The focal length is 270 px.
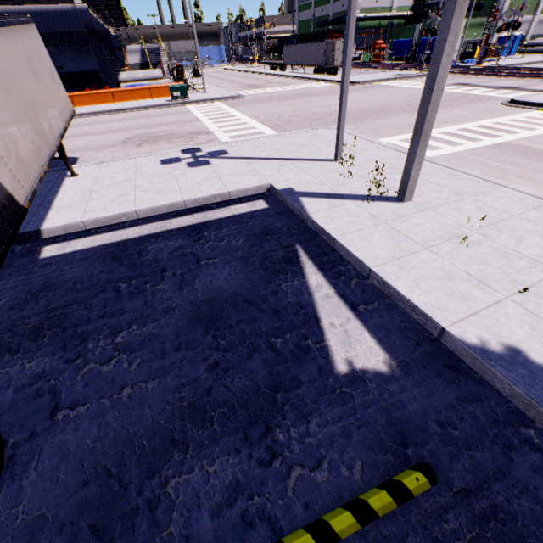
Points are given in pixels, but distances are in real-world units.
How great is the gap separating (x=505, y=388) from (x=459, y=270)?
200 centimetres

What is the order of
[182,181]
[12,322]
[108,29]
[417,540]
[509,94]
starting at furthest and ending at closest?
[108,29] > [509,94] > [182,181] > [12,322] > [417,540]

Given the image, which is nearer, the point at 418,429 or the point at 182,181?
the point at 418,429

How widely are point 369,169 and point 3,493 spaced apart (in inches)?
389

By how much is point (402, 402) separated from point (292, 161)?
26.0 feet

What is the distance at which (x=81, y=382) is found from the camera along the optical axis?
13.8ft

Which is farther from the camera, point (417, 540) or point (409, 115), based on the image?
point (409, 115)

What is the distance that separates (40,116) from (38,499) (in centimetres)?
887

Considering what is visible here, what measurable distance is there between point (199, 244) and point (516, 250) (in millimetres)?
6404

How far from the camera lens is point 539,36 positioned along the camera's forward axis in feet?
156

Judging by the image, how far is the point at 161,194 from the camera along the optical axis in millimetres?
7727

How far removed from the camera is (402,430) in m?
3.57

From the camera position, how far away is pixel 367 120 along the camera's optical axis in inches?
584

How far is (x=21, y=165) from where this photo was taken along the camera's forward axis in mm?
5785

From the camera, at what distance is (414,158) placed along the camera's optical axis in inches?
230

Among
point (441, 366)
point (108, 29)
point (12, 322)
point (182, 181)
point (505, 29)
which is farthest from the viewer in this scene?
point (108, 29)

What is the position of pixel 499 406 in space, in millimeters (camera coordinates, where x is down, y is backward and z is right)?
(1867, -3746, 3143)

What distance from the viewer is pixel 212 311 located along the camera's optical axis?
5133 millimetres

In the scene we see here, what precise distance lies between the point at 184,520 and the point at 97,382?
7.67ft

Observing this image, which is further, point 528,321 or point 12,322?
point 12,322

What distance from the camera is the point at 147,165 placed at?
995cm

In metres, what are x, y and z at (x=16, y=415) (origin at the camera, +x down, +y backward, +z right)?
(2.05, -3.87, -3.63)

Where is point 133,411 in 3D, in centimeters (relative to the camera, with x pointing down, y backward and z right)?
(198, -386, -196)
